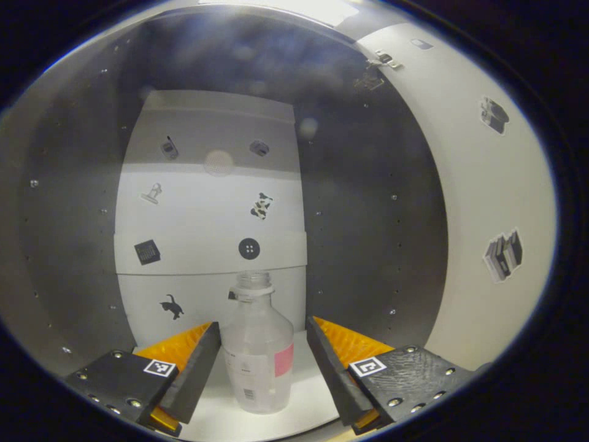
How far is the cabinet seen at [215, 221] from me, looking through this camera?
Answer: 15 cm
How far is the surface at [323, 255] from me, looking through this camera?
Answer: 16 cm
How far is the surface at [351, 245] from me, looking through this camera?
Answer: 14 cm
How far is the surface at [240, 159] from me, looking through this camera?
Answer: 17 cm
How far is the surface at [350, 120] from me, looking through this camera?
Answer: 13 cm
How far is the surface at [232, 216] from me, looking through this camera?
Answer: 15 cm
